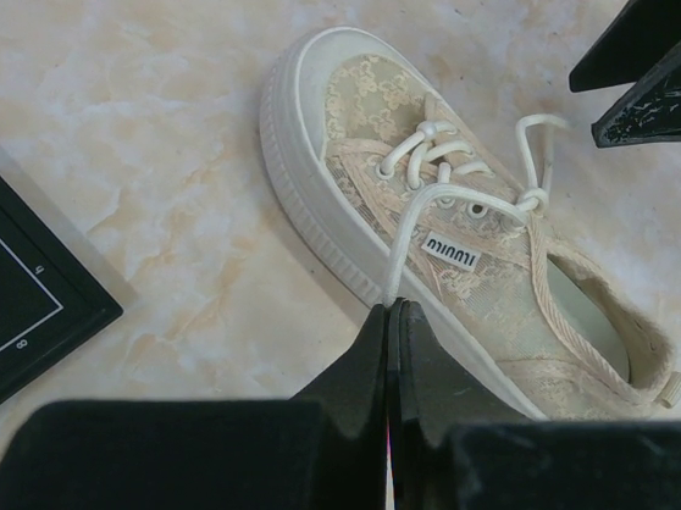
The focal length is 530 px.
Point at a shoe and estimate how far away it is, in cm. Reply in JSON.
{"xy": [524, 308], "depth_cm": 21.5}
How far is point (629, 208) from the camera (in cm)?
35.9
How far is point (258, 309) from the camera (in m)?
0.25
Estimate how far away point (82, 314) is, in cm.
20.3
